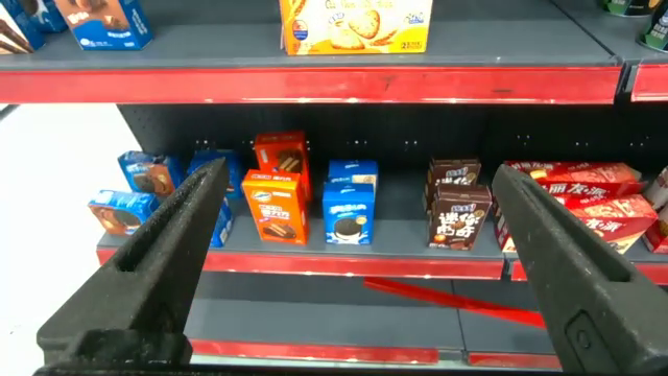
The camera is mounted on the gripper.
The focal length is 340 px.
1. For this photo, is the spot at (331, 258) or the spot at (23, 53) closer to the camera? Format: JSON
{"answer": "spot at (23, 53)"}
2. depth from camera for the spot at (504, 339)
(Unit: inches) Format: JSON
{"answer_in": 39.0}
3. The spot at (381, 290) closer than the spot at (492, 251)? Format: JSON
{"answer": false}
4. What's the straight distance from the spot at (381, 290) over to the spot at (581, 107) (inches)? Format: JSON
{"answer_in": 29.3}
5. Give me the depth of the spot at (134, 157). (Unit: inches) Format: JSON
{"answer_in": 31.5}
